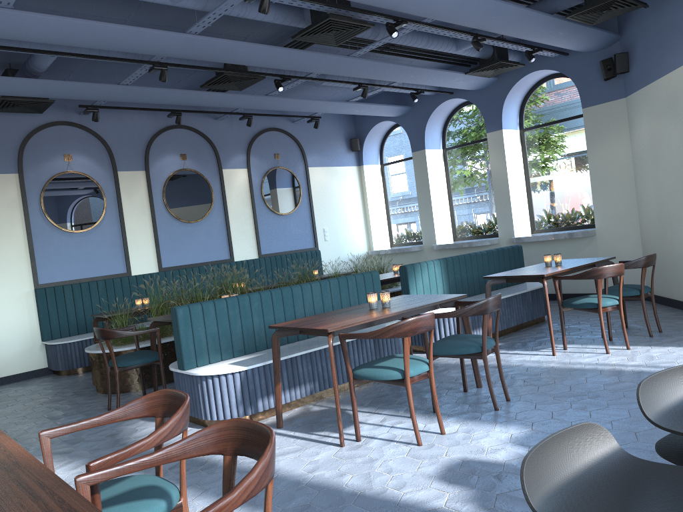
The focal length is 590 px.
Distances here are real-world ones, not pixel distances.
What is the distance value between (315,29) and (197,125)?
4186 mm

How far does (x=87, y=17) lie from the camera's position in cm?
608

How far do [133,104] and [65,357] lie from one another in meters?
3.80

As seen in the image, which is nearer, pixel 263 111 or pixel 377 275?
pixel 377 275

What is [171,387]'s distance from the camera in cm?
615

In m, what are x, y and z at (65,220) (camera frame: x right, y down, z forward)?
(-3.77, -0.49, 8.09)

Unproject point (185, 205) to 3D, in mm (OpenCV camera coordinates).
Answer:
(-2433, -787, 9239)

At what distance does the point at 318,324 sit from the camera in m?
4.05

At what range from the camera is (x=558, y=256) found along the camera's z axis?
6157 millimetres

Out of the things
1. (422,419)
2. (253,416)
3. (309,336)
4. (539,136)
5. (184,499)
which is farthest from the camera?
(539,136)

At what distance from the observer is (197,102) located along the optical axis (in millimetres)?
8016

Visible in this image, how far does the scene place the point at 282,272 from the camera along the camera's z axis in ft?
33.7

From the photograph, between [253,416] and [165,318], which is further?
[165,318]

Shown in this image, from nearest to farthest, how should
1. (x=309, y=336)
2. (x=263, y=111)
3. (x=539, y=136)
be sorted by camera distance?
(x=309, y=336) → (x=539, y=136) → (x=263, y=111)

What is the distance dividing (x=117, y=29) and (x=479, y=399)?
446 centimetres

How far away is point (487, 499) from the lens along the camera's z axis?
2824 mm

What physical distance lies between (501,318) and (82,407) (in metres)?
4.45

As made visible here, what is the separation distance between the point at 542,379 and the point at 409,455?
175cm

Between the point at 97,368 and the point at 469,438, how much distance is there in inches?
166

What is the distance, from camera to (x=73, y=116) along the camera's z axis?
8.25 meters

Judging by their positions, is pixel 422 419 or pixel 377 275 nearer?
pixel 422 419

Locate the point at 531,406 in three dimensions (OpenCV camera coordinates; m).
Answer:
(1.32, 1.04, 4.10)

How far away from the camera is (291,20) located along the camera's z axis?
6059 mm
